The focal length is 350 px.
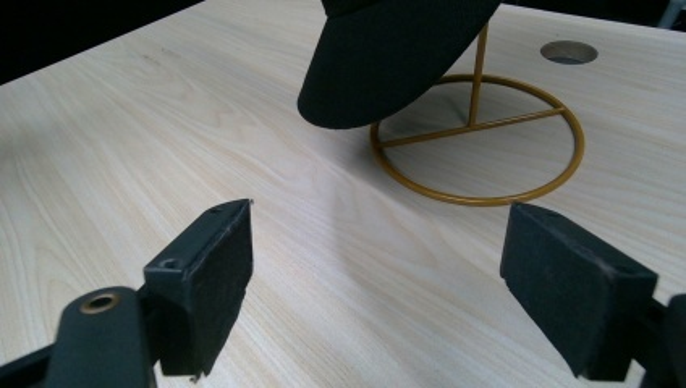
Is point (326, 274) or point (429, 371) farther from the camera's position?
point (326, 274)

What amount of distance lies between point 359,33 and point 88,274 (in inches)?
9.22

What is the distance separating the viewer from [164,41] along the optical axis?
49.7 cm

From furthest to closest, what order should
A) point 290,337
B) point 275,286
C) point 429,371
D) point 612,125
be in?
1. point 612,125
2. point 275,286
3. point 290,337
4. point 429,371

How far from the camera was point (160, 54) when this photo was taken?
0.470 m

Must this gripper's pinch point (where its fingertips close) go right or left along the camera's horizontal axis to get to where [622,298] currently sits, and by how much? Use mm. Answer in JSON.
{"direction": "right", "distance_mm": 43}

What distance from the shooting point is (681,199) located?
0.712 ft

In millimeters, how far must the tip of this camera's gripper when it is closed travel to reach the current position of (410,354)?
101

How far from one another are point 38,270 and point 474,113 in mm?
338

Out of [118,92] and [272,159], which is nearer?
[272,159]

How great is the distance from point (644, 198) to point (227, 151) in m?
0.307

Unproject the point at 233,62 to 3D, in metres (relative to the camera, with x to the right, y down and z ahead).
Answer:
(-0.131, -0.159, 0.423)

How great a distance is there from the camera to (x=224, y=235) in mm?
71

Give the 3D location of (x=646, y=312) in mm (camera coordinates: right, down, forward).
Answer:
(58, 23, 66)

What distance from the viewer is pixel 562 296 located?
3.07 inches

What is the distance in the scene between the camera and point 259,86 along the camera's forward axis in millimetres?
375

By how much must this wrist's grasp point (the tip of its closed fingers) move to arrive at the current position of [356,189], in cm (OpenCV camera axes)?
(0.2, -0.9, 14.4)

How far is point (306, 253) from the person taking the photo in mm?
225

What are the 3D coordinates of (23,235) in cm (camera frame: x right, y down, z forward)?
(-24.6, 3.2, 26.9)

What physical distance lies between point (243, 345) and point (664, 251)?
0.784ft

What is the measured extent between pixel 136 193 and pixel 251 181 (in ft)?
0.320

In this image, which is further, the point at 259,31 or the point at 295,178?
the point at 259,31

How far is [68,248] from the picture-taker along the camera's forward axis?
0.255m

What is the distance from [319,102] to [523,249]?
129 mm

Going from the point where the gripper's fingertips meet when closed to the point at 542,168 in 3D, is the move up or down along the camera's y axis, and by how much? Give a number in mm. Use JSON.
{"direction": "up", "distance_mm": 24}

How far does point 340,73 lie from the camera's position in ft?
0.560

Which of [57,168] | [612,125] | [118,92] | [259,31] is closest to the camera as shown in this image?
[612,125]
